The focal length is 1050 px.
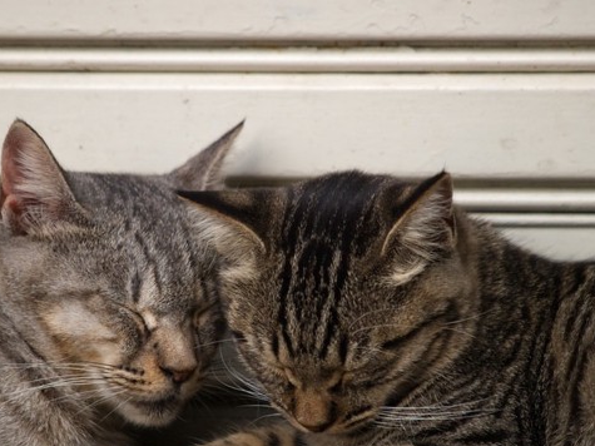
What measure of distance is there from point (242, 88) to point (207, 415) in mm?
1270

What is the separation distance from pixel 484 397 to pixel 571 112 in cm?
131

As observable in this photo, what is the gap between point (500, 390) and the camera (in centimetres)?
322

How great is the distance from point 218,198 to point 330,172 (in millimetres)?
898

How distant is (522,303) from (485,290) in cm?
13

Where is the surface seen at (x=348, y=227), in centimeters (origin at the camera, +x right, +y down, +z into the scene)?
(16, 1, 322)

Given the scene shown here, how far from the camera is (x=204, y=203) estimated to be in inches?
124

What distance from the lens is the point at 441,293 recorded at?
323 cm

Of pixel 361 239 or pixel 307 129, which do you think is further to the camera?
pixel 307 129

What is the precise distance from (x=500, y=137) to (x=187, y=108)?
1.19 metres

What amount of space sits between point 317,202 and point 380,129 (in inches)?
31.0

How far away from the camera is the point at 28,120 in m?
4.00

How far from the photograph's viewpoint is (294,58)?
3993 mm

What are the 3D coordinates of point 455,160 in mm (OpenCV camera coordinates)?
(603, -236, 4060)

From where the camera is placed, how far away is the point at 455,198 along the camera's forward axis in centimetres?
409

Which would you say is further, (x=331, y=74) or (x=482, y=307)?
(x=331, y=74)

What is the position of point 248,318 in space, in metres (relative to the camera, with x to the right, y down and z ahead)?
(-0.15, 0.30, 3.31)

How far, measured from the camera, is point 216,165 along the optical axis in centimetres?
377

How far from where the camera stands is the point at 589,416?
3147mm

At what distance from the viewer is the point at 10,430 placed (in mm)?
3266

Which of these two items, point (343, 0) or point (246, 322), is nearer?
point (246, 322)
